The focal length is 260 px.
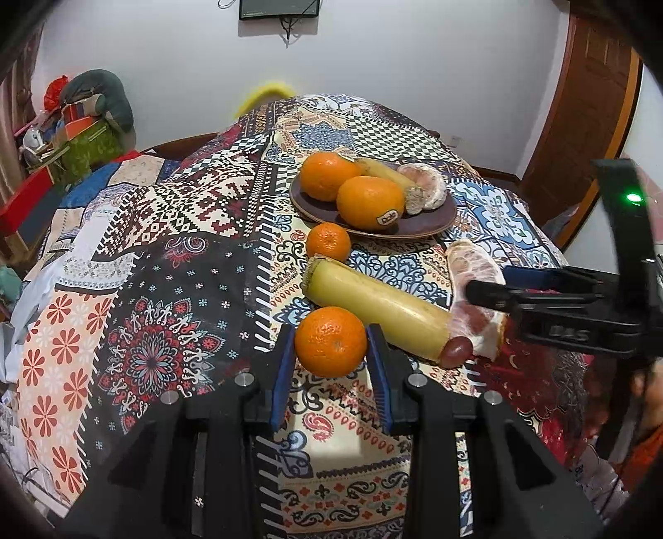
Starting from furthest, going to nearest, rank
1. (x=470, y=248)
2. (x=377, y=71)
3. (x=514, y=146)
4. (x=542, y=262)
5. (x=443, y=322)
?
(x=514, y=146)
(x=377, y=71)
(x=542, y=262)
(x=470, y=248)
(x=443, y=322)

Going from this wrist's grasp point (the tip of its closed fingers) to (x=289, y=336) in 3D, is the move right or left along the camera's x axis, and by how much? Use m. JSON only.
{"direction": "left", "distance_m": 0.019}

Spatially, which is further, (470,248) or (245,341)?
(470,248)

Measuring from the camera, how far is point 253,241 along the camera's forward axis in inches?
8.57

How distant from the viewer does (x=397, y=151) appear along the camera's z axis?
0.475m

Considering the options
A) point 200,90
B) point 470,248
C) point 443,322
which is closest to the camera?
point 443,322

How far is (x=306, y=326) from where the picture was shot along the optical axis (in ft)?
0.363

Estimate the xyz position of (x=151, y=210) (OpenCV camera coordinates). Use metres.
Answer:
(-0.204, -0.064, 0.229)

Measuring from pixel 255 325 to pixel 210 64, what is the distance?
1478 millimetres

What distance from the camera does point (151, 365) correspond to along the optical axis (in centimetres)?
12.7

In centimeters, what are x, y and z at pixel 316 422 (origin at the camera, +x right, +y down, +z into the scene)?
(-0.8, 8.3, 11.8)

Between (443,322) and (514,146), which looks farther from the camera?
(514,146)

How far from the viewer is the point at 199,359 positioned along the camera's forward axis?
13.7cm

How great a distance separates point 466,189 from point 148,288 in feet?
1.341

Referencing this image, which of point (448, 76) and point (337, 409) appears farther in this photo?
point (448, 76)

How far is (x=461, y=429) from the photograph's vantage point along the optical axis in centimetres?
6.2

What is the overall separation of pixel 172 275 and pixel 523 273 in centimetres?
29.7

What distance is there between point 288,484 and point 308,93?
1547 millimetres

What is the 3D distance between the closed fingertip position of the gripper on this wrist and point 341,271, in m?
0.055

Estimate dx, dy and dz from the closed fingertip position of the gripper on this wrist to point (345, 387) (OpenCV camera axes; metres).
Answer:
(0.008, 0.035, 0.007)

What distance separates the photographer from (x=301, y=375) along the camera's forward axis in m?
0.140

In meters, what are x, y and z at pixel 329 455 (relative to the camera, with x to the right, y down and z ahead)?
(-0.002, 0.097, 0.106)

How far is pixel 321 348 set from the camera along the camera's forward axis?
0.344 ft

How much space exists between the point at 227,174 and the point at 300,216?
0.385ft

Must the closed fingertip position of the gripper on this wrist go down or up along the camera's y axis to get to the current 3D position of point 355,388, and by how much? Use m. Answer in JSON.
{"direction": "down", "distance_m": 0.036}

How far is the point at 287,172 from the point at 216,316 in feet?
0.801

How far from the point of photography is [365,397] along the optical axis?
0.439ft
